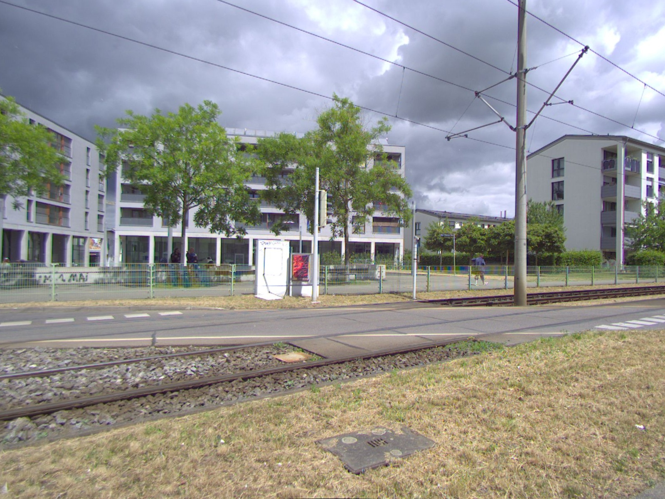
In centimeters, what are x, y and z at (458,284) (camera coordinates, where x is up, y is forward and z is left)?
(-155, 1877, -578)

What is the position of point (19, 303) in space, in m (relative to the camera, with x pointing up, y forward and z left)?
(-1.28, 10.08, 7.67)

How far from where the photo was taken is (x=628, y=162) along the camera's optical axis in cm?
4479

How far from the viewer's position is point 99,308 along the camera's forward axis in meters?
10.0

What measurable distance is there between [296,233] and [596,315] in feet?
145

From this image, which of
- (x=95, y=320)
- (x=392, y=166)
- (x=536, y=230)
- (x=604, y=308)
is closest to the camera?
(x=95, y=320)

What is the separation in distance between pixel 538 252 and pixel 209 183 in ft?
109

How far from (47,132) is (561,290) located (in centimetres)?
2329

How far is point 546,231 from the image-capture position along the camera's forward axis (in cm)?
3271

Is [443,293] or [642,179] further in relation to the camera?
[642,179]

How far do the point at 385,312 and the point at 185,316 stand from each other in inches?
179

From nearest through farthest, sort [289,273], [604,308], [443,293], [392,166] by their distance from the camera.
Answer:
[604,308] < [289,273] < [443,293] < [392,166]

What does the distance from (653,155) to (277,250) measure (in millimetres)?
52214

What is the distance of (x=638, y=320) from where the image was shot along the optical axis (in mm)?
8990

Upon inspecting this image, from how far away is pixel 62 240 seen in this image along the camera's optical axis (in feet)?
178

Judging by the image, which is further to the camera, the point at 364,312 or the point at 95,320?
the point at 364,312

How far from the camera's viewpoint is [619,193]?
43.7 meters

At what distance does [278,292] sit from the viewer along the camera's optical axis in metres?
13.5

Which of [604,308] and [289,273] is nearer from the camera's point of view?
[604,308]

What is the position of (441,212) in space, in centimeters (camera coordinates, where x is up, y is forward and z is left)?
(591, 6821, -1822)

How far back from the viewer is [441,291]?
1720 cm

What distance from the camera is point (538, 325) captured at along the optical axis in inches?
321

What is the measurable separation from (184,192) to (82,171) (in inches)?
1827
